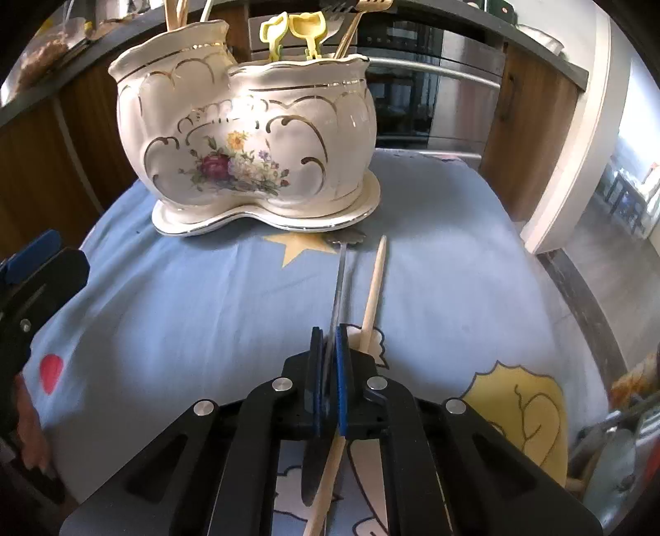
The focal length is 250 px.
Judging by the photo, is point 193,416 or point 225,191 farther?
point 225,191

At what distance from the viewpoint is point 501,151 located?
0.570 m

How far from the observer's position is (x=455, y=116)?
1.572 ft

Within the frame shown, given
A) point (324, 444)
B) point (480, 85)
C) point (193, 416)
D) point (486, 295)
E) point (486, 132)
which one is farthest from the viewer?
point (486, 132)

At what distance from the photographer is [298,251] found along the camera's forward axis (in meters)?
0.171

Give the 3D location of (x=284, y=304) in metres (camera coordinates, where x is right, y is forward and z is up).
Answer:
(-0.027, 0.144, -0.019)

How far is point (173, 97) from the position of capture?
90 mm

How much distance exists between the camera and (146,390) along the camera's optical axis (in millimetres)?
105

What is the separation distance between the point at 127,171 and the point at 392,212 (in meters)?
0.601

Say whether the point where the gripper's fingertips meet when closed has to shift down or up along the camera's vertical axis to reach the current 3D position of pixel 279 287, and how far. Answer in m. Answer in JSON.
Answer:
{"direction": "up", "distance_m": 0.027}

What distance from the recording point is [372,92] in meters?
0.426

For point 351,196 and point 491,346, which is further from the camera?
point 351,196

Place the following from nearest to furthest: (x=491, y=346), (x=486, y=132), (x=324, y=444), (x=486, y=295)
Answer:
(x=324, y=444), (x=491, y=346), (x=486, y=295), (x=486, y=132)

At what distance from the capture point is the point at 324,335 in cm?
13.2

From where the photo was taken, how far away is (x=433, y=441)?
0.063 metres

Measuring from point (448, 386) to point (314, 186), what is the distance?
12.9 centimetres

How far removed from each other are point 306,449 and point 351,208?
0.142 metres

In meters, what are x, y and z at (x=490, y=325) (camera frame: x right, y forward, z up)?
(0.097, 0.130, -0.033)

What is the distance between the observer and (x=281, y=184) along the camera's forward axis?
13.4 cm

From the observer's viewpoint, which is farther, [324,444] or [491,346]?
[491,346]

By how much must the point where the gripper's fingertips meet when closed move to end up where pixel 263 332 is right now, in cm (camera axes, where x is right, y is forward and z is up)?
(-3.8, 0.4, 0.4)

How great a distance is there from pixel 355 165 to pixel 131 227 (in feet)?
0.694

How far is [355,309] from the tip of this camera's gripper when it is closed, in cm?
2.4

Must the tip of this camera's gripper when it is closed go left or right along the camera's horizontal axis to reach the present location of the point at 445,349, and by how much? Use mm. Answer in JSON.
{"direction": "right", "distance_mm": 61}

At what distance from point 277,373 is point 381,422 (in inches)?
2.62

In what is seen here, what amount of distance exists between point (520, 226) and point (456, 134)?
0.644 m

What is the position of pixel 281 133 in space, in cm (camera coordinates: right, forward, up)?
(-2.4, 10.8, 6.7)
